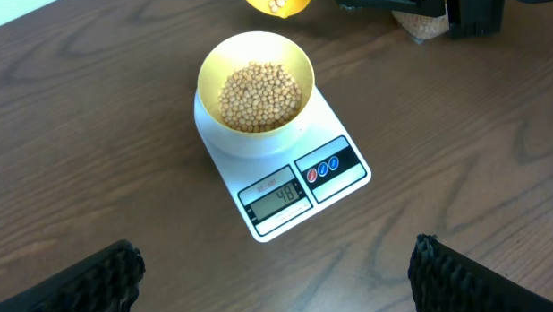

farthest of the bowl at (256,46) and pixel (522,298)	the bowl at (256,46)
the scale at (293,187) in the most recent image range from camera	327mm
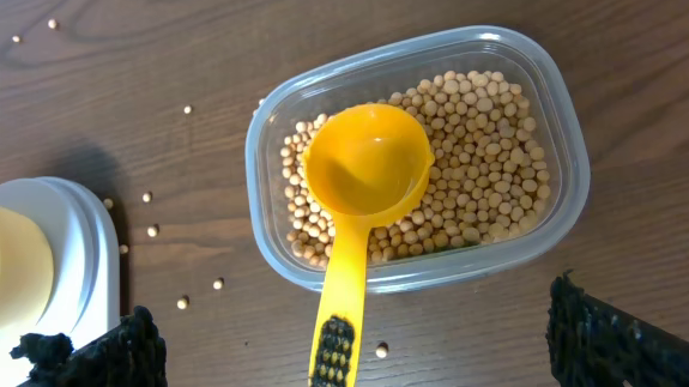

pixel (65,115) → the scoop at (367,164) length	309mm
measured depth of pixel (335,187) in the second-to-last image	329mm
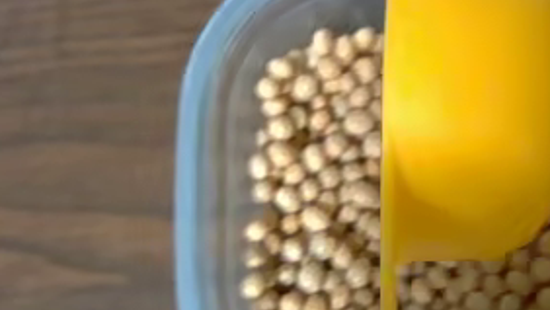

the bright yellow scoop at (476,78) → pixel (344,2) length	66mm
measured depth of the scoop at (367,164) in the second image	215mm
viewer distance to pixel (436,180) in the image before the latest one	210mm
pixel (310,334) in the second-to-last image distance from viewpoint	254mm
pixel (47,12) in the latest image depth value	258mm
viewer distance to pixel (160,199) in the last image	228mm
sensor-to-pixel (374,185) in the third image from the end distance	342mm
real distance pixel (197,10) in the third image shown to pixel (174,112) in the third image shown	39mm
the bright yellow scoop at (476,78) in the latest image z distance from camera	93mm
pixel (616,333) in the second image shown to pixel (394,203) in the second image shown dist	136mm
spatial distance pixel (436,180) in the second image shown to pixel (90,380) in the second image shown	176mm
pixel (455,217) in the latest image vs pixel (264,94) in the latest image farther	pixel (264,94) in the latest image
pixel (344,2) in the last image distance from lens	153mm
